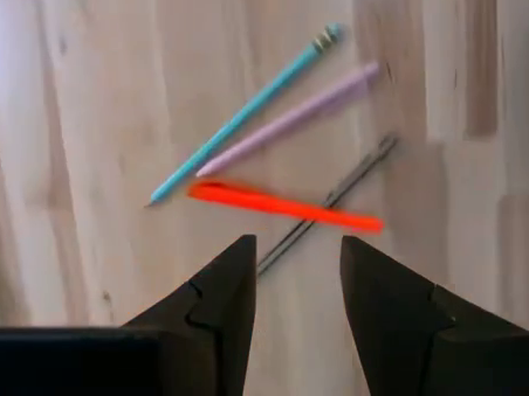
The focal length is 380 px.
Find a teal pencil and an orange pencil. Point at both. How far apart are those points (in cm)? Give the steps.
Teal pencil: at (323, 41), depth: about 25.2 cm
Orange pencil: at (219, 192), depth: about 27.6 cm
Difference across the image: about 12.4 cm
Depth difference = 27.6 - 25.2 = 2.4 cm
Distance = sqrt(difference across the image^2 + depth difference^2) = sqrt(12.4^2 + 2.4^2) = 12.6 cm
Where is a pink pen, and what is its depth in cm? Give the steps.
Pixel: (308, 109)
Opposite edges: (196, 175), (379, 67)
Size in the image = sqrt((379 - 196)^2 + (175 - 67)^2) = 212 px
True size: about 14.7 cm
Distance = focal length * true size / size in the image = 380 * 14.7 / 212 = 26.3 cm
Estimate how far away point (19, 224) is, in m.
0.309
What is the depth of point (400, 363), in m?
0.070
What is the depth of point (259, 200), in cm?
27.2
